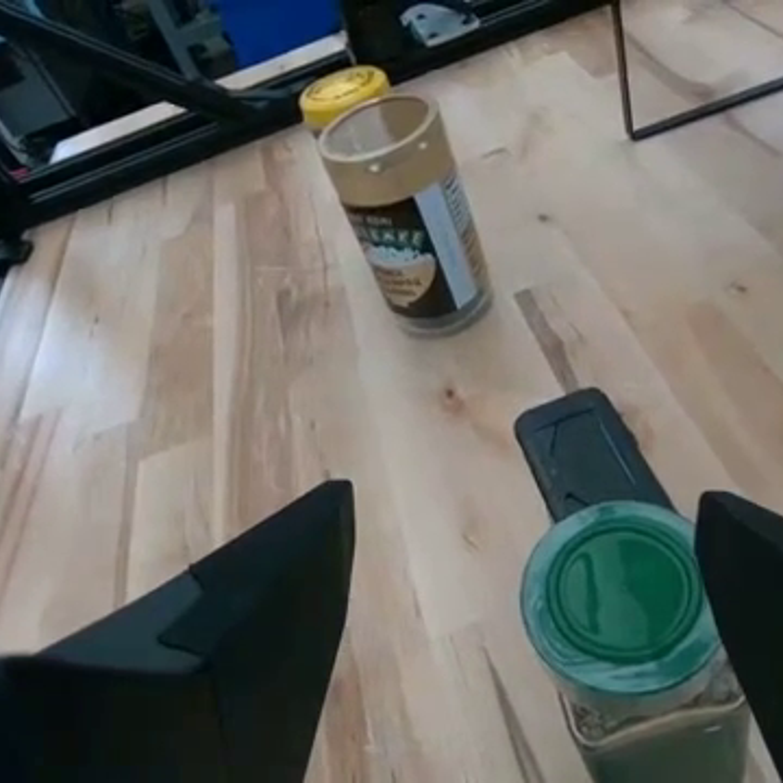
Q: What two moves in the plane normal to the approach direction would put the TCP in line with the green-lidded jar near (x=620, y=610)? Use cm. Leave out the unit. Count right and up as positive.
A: 2.2, -3.8
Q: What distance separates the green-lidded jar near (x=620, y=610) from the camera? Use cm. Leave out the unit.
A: 14.8
